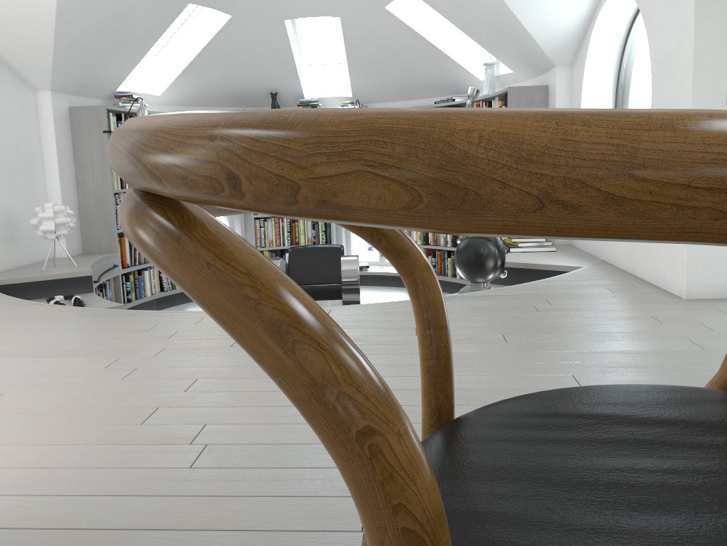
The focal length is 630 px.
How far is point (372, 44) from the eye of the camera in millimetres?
6634

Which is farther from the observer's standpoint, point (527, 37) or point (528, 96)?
point (528, 96)

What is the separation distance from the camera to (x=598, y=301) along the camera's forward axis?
315 cm

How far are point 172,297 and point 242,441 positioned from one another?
539 cm

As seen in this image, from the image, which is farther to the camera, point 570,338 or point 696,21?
point 696,21

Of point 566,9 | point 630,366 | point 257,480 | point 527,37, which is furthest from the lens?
point 527,37

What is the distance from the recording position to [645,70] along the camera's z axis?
24184 mm

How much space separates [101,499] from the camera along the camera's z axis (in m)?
1.39

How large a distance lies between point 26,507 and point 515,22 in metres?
4.43

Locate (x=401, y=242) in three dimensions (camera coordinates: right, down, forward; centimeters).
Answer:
(3, -1, 58)

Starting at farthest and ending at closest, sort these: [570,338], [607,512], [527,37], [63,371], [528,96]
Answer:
[528,96]
[527,37]
[570,338]
[63,371]
[607,512]

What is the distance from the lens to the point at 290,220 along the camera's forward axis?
752 centimetres

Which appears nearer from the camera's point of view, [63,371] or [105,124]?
[63,371]

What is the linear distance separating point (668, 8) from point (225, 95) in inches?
201

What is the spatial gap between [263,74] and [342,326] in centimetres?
495

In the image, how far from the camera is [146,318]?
315 cm

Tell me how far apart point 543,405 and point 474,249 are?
3.51m

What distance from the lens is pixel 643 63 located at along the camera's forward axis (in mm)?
24149

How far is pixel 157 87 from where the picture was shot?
674 cm

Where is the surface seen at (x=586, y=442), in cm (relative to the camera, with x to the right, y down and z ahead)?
(17, 14, 47)

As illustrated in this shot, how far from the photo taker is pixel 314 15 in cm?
637

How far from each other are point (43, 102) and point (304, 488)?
525 centimetres

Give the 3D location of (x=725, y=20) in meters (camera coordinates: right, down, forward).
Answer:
(1.70, -1.09, 2.95)
